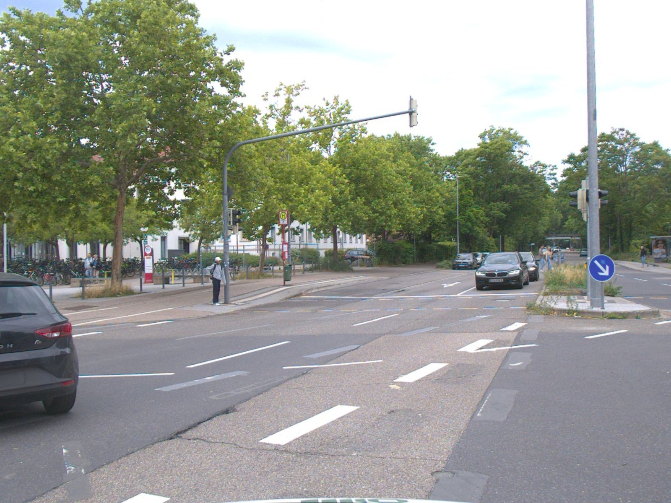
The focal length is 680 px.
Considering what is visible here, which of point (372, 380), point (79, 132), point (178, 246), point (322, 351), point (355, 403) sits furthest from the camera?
point (178, 246)

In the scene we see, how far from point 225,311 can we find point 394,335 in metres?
10.2

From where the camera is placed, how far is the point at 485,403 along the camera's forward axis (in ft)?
23.1

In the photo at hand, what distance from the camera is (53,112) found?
71.8 ft

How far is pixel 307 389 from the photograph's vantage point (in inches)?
319

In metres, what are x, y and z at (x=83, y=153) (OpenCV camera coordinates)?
(-8.63, -3.20, 22.94)

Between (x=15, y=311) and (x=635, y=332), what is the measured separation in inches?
435

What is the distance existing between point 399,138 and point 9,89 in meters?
55.6

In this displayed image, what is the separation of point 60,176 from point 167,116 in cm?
448

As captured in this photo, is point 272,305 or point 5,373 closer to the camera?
point 5,373

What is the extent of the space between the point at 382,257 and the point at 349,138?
16.4 meters

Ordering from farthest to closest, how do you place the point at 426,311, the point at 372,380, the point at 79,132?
1. the point at 79,132
2. the point at 426,311
3. the point at 372,380

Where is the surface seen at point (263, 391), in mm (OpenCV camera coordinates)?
(-837, 1561, 7891)

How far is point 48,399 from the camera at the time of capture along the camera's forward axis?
5.94m

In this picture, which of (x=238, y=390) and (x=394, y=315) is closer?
(x=238, y=390)

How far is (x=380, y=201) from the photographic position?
49.5 meters

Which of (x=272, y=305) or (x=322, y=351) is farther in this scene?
(x=272, y=305)

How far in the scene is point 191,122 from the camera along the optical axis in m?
25.0

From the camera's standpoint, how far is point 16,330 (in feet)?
18.7

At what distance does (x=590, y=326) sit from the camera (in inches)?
548

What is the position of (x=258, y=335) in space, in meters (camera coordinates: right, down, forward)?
(-1.57, 1.65, 13.86)

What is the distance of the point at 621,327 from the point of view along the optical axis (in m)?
13.7

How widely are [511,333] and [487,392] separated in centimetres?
563
